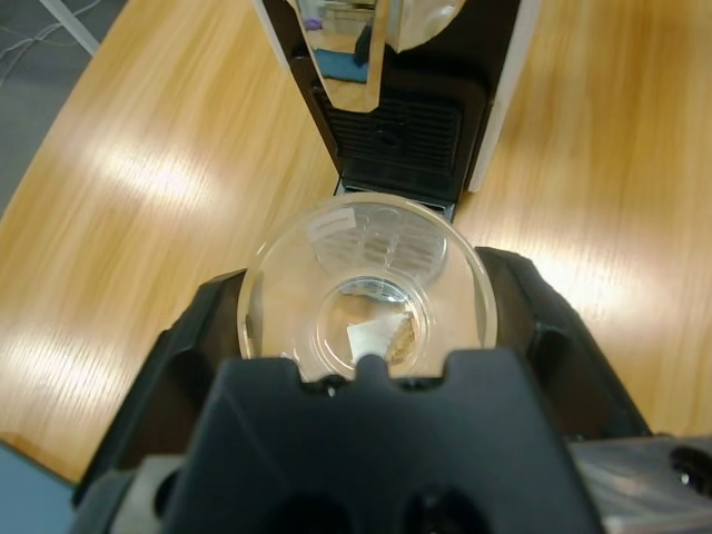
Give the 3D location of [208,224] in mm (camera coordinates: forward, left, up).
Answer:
(269, 126, 52)

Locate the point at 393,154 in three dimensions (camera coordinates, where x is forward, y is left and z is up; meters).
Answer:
(0.186, -0.017, 0.075)

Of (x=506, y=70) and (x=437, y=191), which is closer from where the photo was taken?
(x=506, y=70)

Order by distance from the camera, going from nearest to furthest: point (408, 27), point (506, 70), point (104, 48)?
point (408, 27) → point (506, 70) → point (104, 48)

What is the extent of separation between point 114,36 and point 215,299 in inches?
16.88

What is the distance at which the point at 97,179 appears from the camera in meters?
0.296

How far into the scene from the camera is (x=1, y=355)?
26.8 centimetres

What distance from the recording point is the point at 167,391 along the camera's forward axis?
75mm

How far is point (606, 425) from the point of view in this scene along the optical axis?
62 mm

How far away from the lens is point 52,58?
4.792 ft

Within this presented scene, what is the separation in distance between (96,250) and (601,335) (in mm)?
389

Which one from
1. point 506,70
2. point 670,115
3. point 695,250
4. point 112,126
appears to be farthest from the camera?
point 112,126

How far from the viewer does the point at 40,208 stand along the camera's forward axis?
0.979 ft

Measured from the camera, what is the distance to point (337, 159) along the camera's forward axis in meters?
0.210

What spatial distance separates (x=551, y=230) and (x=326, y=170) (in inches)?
6.83

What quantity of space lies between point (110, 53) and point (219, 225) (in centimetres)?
25.2

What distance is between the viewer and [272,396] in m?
0.055

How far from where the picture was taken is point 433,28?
0.101 metres

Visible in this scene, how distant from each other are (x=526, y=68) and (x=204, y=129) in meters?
0.277

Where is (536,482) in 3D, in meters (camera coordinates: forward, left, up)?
(0.042, -0.022, -0.025)

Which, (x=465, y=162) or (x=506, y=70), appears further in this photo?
(x=465, y=162)

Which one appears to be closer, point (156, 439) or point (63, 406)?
point (156, 439)

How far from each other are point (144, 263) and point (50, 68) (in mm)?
1984
